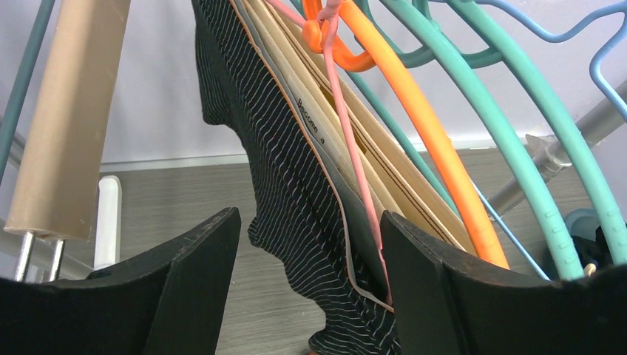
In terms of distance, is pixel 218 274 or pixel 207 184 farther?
pixel 207 184

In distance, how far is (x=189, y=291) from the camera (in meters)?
0.090

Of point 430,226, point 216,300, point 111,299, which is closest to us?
point 111,299

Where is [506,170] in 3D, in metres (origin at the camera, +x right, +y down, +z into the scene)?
(0.431, -0.020, 0.709)

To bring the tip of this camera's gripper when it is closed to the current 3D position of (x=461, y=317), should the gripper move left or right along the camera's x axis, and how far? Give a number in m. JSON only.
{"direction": "right", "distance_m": 0.035}

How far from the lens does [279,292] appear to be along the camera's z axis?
514 millimetres

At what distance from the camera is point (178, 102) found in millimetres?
511

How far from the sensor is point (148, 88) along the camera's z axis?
479 mm

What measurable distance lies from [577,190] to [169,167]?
0.873 metres

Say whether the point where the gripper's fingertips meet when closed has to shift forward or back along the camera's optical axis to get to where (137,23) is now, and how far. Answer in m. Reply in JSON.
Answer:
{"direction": "forward", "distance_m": 0.248}

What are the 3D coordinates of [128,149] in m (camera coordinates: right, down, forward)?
(-0.338, -0.054, 0.580)

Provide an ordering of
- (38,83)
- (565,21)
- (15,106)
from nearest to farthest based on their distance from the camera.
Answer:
(15,106)
(38,83)
(565,21)

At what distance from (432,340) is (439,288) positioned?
0.054 feet

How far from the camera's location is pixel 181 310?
0.084 meters

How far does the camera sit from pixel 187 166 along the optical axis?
0.611m

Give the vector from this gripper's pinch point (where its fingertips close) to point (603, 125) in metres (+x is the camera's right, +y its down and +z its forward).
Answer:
(0.204, -0.055, 0.070)

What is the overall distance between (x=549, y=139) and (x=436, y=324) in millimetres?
250

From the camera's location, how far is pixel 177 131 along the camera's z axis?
564 mm

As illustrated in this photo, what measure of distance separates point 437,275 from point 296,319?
46.1cm

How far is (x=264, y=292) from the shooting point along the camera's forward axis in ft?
1.675

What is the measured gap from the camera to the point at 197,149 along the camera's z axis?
610mm

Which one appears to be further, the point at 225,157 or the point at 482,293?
the point at 225,157

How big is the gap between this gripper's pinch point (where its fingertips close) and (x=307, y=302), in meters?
0.402

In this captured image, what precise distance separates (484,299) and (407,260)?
0.047m

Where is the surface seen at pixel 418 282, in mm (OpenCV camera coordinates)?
(32, 31, 96)

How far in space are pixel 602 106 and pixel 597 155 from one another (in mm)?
751

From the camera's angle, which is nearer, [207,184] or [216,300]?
[216,300]
